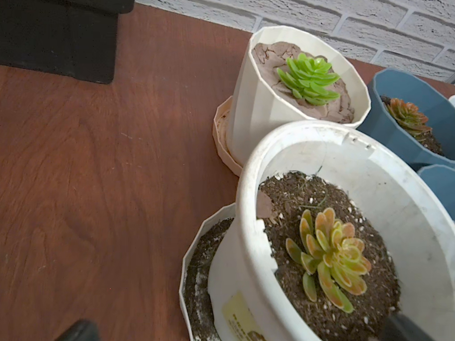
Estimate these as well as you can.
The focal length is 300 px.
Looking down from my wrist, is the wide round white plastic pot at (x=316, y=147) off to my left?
no
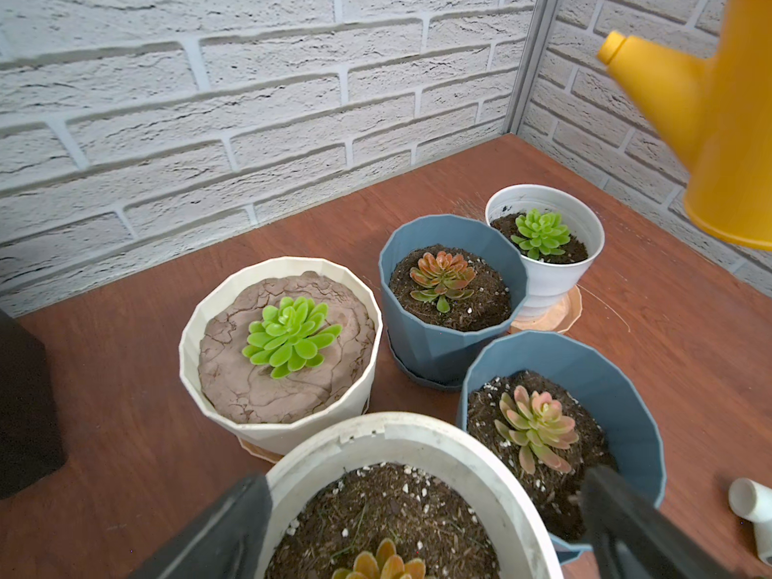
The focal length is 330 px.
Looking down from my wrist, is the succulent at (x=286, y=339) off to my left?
yes
